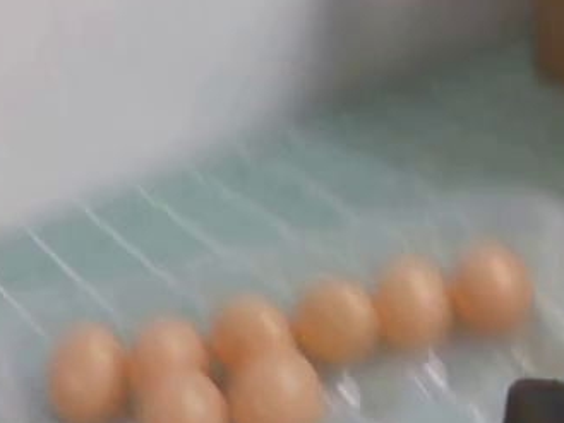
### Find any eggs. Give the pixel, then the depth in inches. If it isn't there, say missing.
(273,396), 19.9 inches

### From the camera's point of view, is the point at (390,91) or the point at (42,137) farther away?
The point at (390,91).

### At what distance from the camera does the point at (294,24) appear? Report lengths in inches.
34.6 inches.

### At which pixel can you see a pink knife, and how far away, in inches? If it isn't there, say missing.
missing

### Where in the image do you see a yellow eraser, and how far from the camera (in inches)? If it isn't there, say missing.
missing

